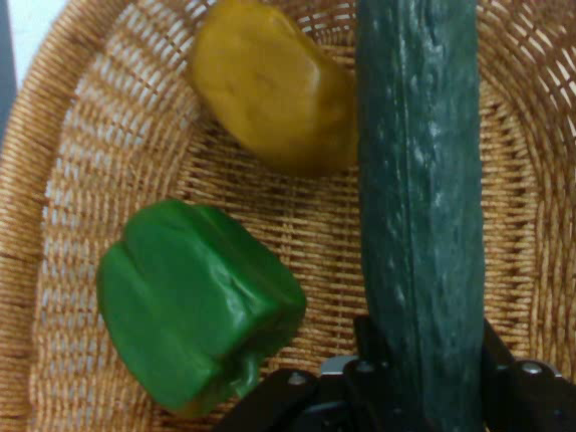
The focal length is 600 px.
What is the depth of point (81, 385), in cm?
28.2
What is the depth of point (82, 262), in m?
0.283
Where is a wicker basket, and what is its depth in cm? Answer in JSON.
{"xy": [562, 181], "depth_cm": 25.8}
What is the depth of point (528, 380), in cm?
12.7
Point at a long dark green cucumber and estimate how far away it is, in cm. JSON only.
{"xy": [422, 200], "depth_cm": 14.5}
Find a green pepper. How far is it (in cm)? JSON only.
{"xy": [196, 306], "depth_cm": 23.2}
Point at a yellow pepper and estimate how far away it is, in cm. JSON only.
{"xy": [276, 85], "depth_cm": 24.7}
